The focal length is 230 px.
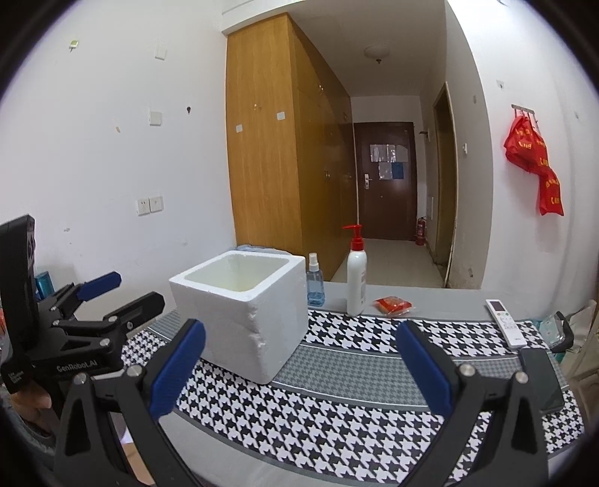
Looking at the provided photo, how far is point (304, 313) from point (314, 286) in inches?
5.06

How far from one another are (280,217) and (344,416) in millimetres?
1493

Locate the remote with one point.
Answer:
(505, 324)

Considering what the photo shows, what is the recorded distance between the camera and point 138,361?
34.8 centimetres

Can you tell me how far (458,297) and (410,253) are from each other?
111.11 inches

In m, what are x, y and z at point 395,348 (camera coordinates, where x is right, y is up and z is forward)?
(0.176, -0.172, 0.373)

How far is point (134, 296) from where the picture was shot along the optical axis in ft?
3.316

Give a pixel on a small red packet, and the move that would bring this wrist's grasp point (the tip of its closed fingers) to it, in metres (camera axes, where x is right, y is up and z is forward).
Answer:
[393, 305], offset (0.208, -0.077, 0.345)

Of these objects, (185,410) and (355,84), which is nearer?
(185,410)

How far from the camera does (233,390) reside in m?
0.308

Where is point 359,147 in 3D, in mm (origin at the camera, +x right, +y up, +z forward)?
(1010, 1835, 3508)

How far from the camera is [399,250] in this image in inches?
127.81

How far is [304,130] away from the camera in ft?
5.065

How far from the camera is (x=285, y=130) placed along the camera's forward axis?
4.657 ft

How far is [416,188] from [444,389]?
13.019 feet

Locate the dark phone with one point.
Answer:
(539, 378)

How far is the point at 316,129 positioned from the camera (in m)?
1.788

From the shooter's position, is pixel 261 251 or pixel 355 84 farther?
pixel 355 84

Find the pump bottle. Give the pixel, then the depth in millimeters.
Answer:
(356, 277), 465 millimeters

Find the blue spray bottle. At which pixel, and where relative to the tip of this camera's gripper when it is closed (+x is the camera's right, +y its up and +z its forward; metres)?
[315, 283], offset (0.037, -0.031, 0.414)

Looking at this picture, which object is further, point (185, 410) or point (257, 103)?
point (257, 103)

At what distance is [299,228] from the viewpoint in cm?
161.9
